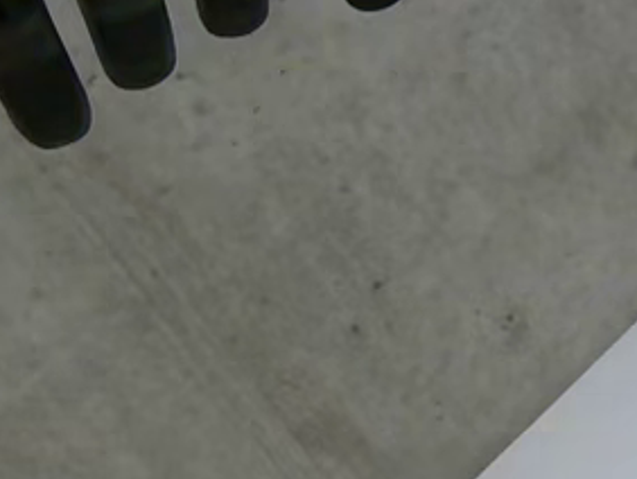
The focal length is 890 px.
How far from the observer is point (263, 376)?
0.654 m

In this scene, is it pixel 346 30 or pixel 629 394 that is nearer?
pixel 629 394

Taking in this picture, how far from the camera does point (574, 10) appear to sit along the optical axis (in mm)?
809

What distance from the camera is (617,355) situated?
2.307 feet

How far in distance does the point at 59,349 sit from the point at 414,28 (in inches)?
15.12

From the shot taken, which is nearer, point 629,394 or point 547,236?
point 629,394

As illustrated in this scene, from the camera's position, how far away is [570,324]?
0.737 meters

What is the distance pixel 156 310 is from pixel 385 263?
180mm

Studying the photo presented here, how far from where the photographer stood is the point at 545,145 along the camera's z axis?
76.8 centimetres

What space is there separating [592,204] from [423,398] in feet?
0.781

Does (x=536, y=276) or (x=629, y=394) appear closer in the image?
(x=629, y=394)

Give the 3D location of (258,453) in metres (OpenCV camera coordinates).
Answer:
(-0.043, 0.156, 0.640)

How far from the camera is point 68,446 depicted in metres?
0.605

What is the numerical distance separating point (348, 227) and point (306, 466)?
187mm

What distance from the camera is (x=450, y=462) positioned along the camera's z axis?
679 millimetres

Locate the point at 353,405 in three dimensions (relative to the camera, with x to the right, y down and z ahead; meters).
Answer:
(0.027, 0.127, 0.668)

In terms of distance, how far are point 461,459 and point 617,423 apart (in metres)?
0.151

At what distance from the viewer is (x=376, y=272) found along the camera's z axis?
0.697m

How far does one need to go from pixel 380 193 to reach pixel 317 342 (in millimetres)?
132

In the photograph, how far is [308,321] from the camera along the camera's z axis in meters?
0.672

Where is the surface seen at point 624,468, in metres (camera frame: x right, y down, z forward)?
(0.181, 0.136, 0.502)
